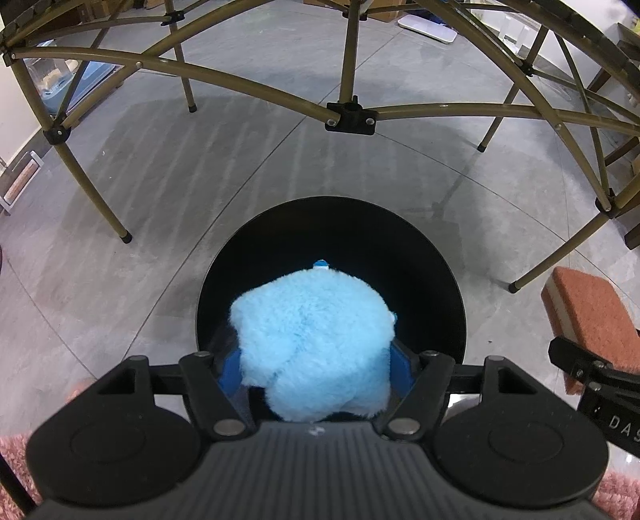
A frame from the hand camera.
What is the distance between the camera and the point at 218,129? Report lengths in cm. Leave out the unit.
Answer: 67.6
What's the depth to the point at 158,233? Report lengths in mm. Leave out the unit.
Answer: 545
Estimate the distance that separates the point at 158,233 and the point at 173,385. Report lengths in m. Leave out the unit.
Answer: 0.547
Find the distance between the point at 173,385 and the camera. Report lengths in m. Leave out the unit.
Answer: 0.087
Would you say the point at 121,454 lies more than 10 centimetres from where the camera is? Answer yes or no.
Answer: no
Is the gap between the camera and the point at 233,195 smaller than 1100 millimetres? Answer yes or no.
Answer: yes
